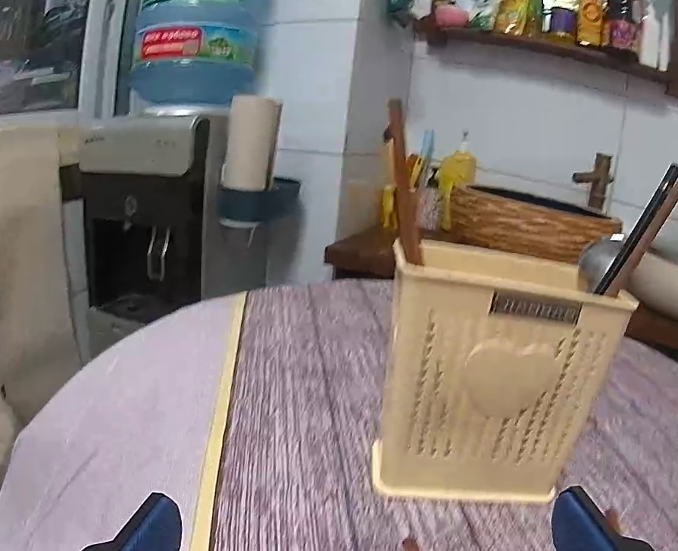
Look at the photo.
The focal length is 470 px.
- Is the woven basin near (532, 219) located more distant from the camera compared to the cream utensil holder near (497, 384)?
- Yes
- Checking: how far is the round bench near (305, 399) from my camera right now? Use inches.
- It's roughly 15.2 inches from the lens.
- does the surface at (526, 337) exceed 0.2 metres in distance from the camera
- Yes
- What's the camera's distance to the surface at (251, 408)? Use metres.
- It's about 0.363 metres away.
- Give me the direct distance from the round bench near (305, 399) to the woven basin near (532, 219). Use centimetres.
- The distance is about 59.1 centimetres.
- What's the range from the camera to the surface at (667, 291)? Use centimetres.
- It's about 69.8 centimetres away.
